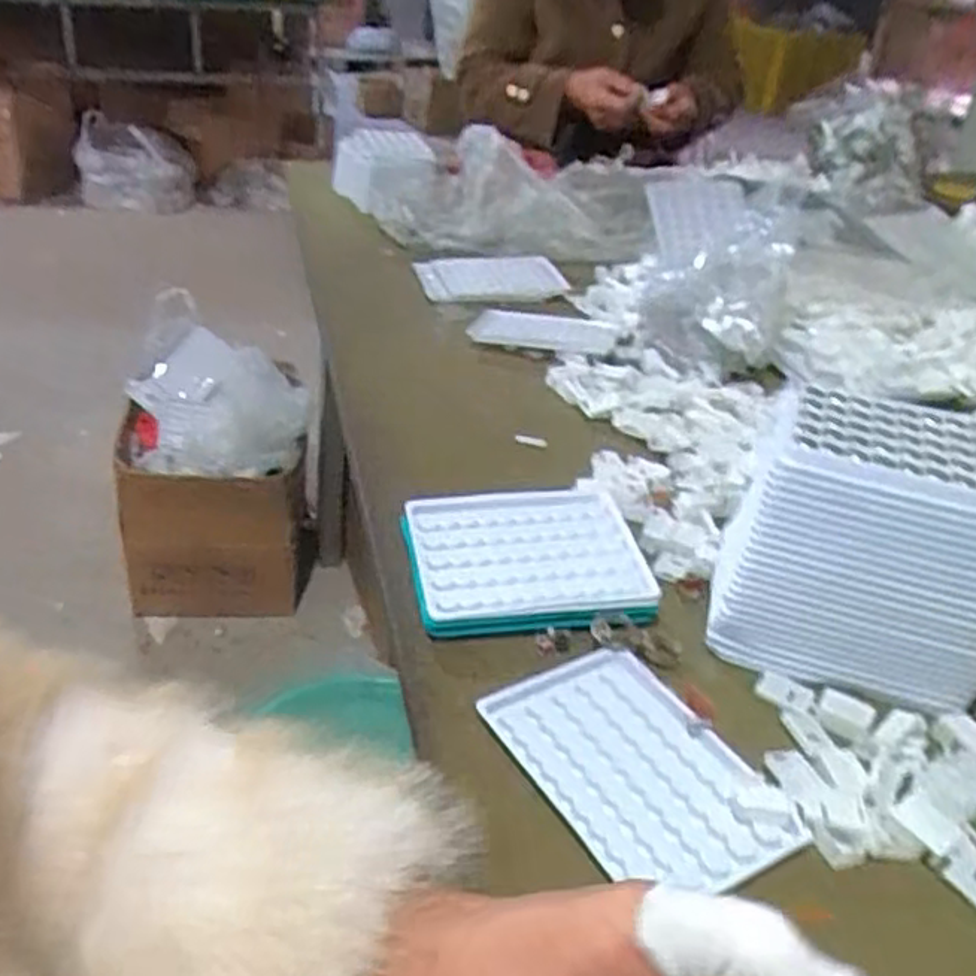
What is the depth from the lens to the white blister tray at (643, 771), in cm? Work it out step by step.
Opposite edges: (533, 677), (742, 884)
Physical size across the line of sight ≈ 13.8 cm
Apparent size = √((742 − 533)² + (884 − 677)²) = 294 px
Focal length ≈ 890 px
Distance = focal length × physical size ÷ apparent size = 890 × 13.8 ÷ 294 = 41.8 cm
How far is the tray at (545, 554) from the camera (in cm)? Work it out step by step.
Opposite edges: (411, 576), (645, 557)
Physical size across the line of sight ≈ 13.7 cm
Apparent size = √((645 − 411)² + (576 − 557)²) = 235 px
Distance = focal length × physical size ÷ apparent size = 890 × 13.7 ÷ 235 = 51.9 cm
